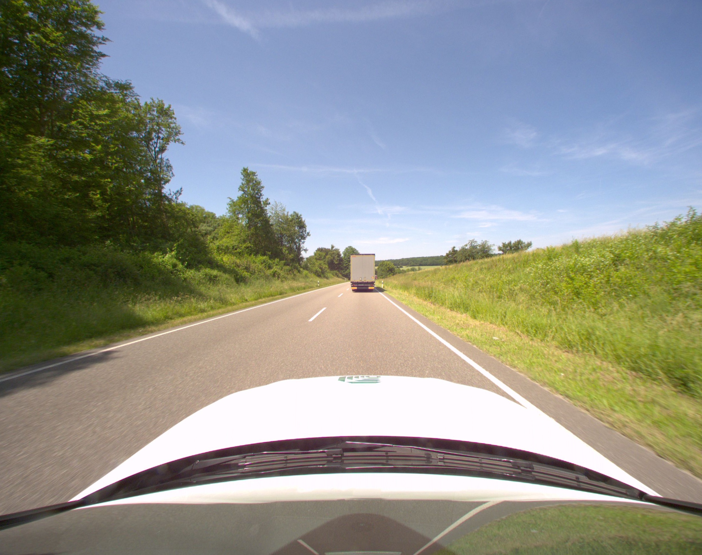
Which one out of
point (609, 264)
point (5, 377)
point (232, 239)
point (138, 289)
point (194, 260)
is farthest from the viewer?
point (232, 239)

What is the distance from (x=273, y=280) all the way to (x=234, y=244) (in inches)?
511

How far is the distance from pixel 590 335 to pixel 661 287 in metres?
3.67

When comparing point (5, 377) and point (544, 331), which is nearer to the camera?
point (5, 377)

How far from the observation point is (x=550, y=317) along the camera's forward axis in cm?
617

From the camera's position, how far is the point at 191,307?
12.6 metres

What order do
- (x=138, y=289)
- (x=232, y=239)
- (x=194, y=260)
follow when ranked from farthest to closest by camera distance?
(x=232, y=239), (x=194, y=260), (x=138, y=289)

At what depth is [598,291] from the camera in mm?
7586

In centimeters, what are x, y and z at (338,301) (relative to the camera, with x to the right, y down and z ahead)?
(-114, 163, 1699)

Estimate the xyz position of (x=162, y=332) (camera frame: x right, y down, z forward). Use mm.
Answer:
(-5574, 1595, 7567)

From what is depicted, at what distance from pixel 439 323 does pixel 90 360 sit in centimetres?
838

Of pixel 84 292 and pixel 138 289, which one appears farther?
pixel 138 289

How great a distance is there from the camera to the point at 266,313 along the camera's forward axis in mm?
11526

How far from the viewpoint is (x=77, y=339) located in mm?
7188

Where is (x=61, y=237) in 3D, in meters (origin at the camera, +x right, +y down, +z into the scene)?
(-20.35, -2.62, 18.15)

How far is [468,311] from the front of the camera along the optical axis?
10.6 metres

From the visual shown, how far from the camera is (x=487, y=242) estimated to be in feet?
239

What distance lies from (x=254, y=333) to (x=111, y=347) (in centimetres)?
304

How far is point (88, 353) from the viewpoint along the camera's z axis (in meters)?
5.51

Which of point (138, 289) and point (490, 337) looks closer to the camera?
point (490, 337)

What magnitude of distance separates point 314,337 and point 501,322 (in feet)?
18.6

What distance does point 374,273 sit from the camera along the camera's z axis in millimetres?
25873

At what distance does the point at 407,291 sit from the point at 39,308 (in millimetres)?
21723
